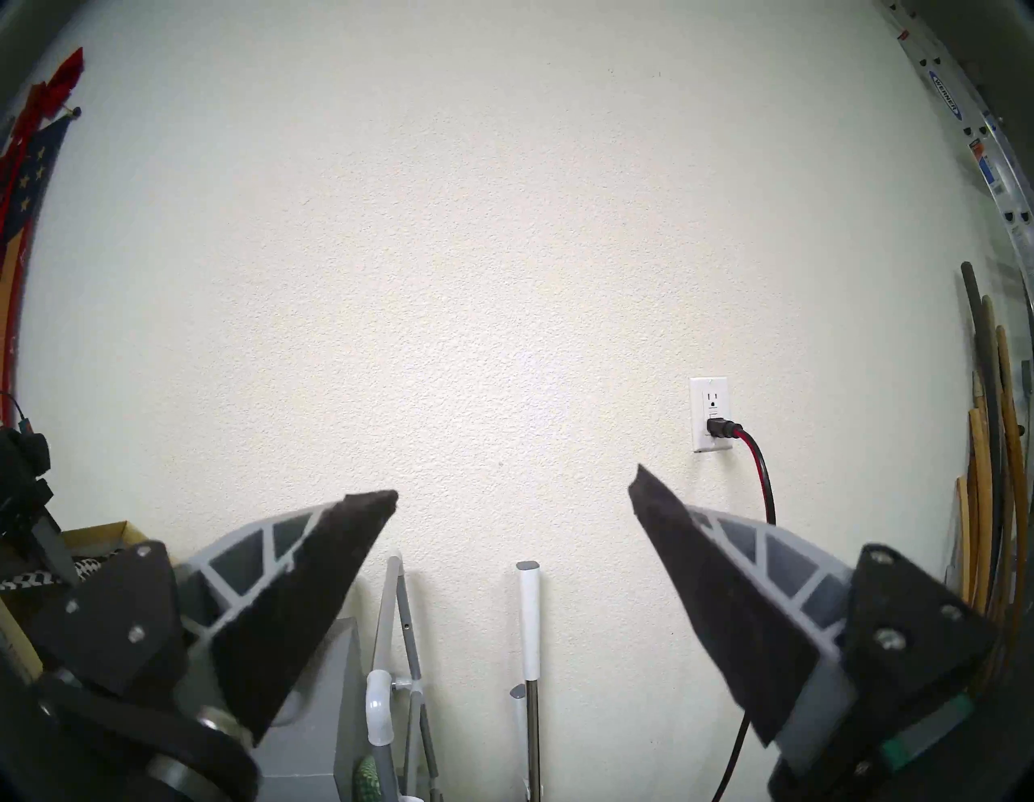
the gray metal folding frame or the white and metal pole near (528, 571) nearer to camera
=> gray metal folding frame
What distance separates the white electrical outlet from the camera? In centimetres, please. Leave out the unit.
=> 59.2
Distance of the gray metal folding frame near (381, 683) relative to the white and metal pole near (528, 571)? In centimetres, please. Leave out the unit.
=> 28.9
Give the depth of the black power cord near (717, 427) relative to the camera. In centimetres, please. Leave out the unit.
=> 56.8
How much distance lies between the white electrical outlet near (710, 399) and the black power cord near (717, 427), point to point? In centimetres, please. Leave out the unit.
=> 4.9
